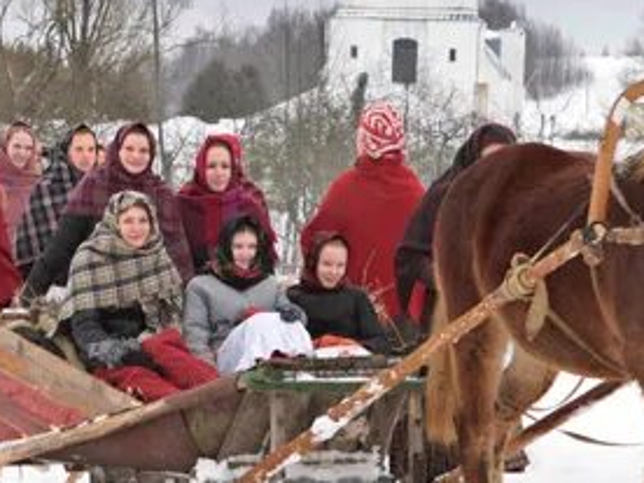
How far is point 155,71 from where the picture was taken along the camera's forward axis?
43142 mm

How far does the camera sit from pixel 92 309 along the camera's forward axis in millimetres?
8300

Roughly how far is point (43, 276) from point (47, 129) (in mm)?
28846

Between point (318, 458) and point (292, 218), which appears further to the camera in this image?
point (292, 218)

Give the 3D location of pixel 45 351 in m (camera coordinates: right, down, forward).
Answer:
(-1.26, 0.50, 8.13)

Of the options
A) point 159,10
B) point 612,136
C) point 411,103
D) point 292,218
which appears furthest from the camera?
point 411,103

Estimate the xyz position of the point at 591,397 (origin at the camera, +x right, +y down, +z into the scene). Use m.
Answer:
(1.17, 0.68, 7.79)

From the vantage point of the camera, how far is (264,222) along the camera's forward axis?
9454mm

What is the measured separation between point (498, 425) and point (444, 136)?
111 feet

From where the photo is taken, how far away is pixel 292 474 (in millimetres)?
7540

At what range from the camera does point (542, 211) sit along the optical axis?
7.33 meters

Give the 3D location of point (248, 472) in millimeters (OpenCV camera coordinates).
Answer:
(-296, 928, 7210)

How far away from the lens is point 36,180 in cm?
1244

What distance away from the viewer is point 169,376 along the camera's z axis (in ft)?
25.9

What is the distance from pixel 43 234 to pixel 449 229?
3.99 metres

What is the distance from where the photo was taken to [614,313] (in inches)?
257

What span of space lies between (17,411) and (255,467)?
151cm

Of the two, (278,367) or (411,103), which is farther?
(411,103)

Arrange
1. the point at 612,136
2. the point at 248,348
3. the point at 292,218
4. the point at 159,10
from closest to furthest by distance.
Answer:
the point at 612,136 → the point at 248,348 → the point at 292,218 → the point at 159,10

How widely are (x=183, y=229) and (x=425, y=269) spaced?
4.45 feet

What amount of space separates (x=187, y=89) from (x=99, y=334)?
68.0 metres

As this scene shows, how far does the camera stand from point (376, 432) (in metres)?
7.91

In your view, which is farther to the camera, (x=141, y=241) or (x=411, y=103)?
(x=411, y=103)
